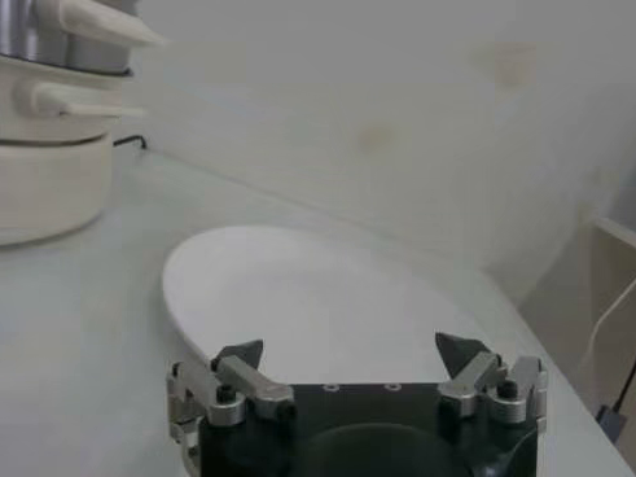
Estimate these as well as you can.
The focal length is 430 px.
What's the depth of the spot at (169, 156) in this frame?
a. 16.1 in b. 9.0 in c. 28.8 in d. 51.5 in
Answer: c
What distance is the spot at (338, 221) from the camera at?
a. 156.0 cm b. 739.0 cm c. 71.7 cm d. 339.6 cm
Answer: c
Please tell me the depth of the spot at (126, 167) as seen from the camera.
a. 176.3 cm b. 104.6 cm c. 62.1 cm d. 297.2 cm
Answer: c
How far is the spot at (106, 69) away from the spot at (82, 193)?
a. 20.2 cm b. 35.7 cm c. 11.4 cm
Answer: c
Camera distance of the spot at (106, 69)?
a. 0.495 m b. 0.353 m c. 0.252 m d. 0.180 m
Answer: b
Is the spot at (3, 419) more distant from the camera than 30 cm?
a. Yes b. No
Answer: b
